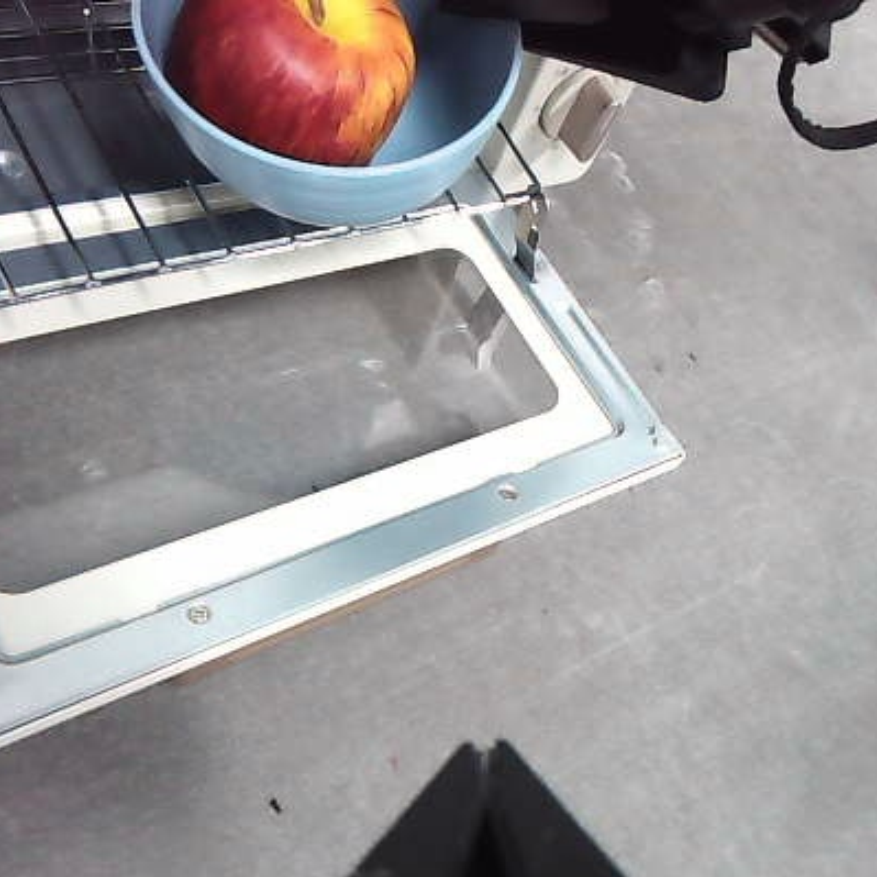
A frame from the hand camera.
range to the apple at [306, 78] from gripper tips:
0.246 m.
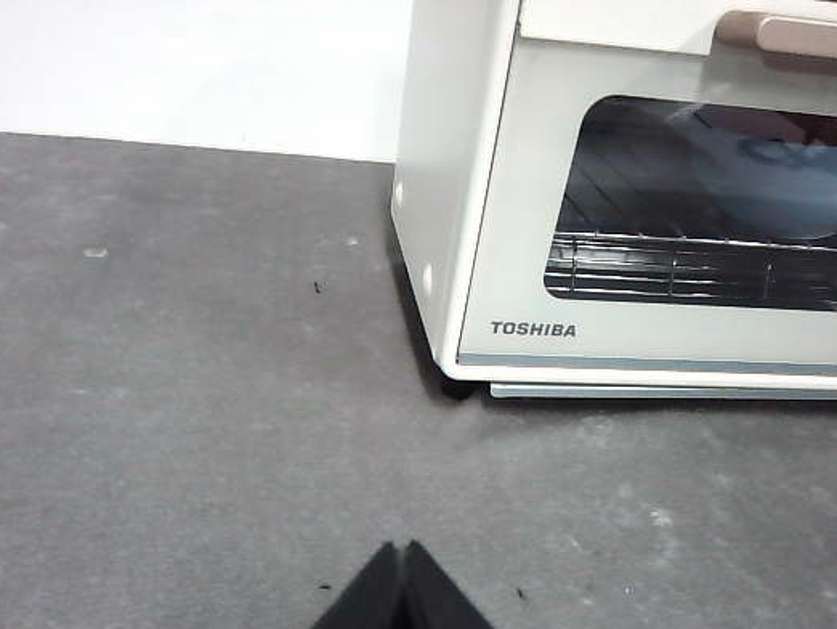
range to the beige bar handle at [773, 32] from gripper tips:
0.232 m.
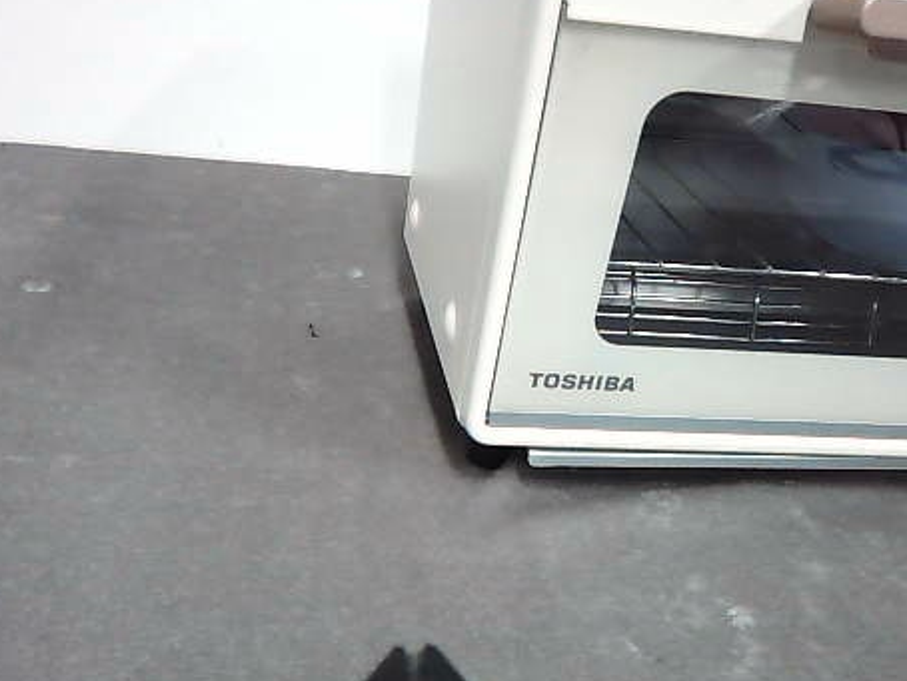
range to the beige handle at [906, 26] from gripper tips:
0.237 m.
